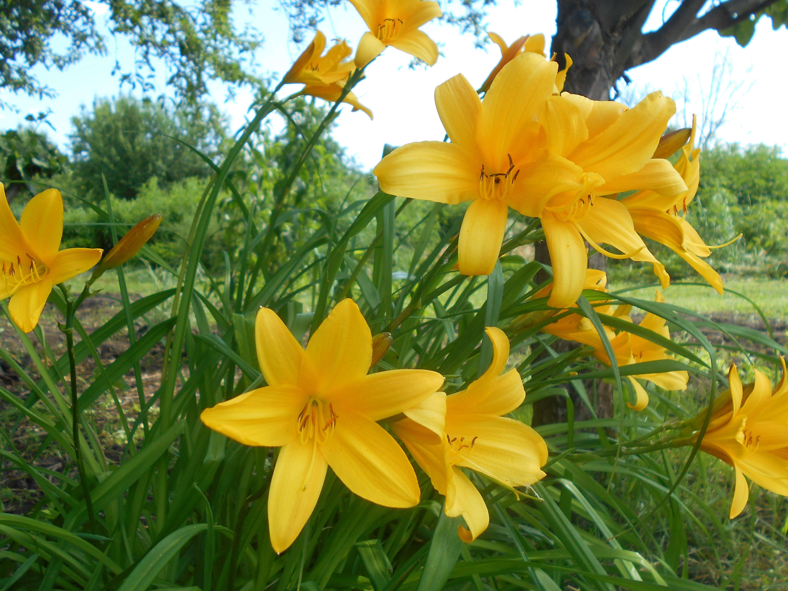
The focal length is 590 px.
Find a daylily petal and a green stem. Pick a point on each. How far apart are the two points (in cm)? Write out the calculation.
Daylily petal: at (387, 391), depth ~ 25.1 cm
Green stem: at (76, 399), depth ~ 29.1 cm
Difference across the image ~ 15.4 cm
Depth difference = 29.1 - 25.1 = 4.0 cm
Straight-line distance = sqrt(difference across the image**2 + depth difference**2) = sqrt(15.4**2 + 4.0**2) = 15.9 cm
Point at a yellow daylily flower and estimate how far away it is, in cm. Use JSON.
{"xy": [323, 418], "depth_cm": 27.3}
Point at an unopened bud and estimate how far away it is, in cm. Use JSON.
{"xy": [130, 243], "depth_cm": 31.1}
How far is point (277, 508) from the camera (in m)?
0.244
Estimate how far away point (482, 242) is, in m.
0.265
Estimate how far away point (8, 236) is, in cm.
33.2
